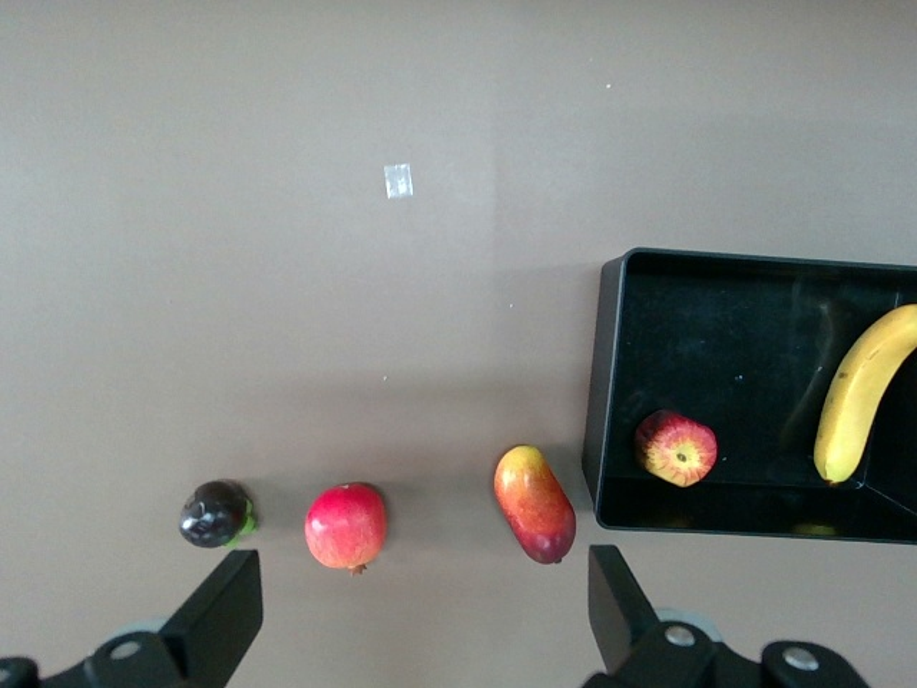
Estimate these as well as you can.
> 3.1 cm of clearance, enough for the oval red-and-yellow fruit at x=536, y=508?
no
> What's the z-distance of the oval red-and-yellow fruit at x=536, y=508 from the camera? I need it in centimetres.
That's 52.7 cm.
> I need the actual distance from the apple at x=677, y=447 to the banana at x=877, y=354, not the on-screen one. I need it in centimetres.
Approximately 22.0 cm.
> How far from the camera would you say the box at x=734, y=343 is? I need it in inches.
Somewhere near 22.0 in.
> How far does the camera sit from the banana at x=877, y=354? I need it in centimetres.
Roughly 52.8 cm from the viewpoint.
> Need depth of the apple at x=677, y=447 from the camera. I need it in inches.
20.0 in.
